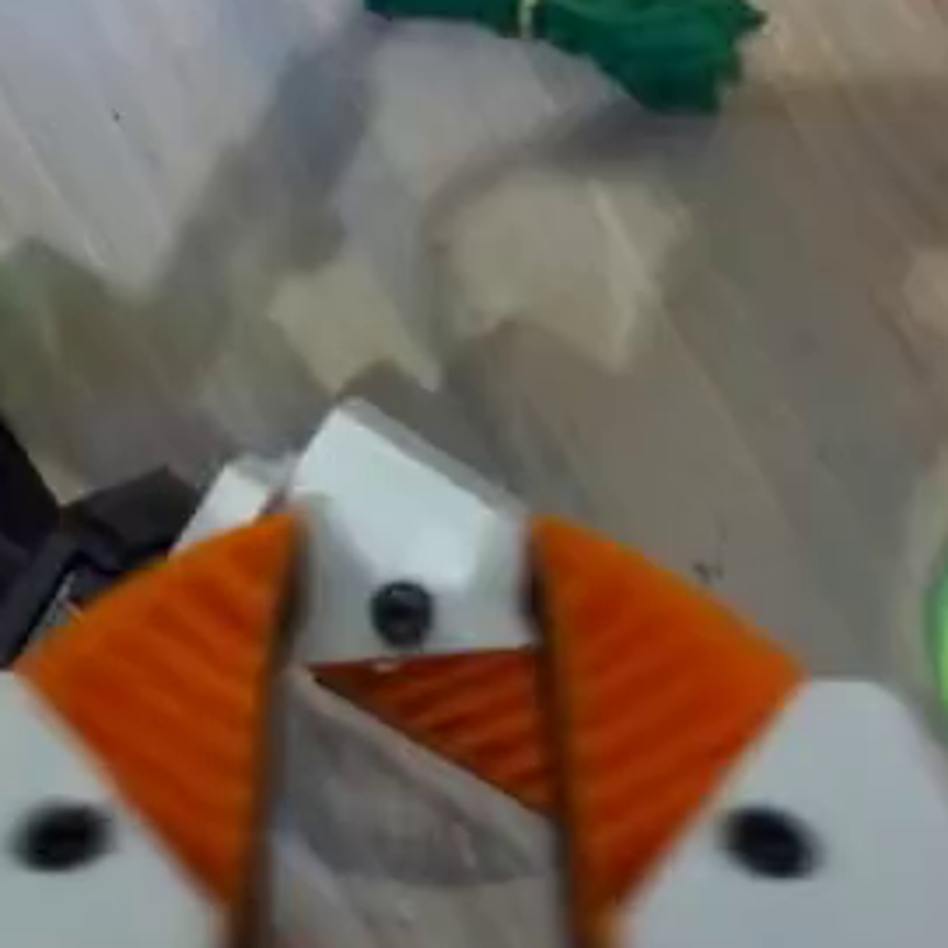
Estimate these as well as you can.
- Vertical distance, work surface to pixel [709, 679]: 244 mm.
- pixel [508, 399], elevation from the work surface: 0 mm.
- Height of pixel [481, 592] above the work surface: 170 mm.
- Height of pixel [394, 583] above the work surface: 171 mm.
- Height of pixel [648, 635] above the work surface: 236 mm.
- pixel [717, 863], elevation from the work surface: 269 mm.
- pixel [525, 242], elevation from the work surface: 0 mm.
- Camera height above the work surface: 355 mm.
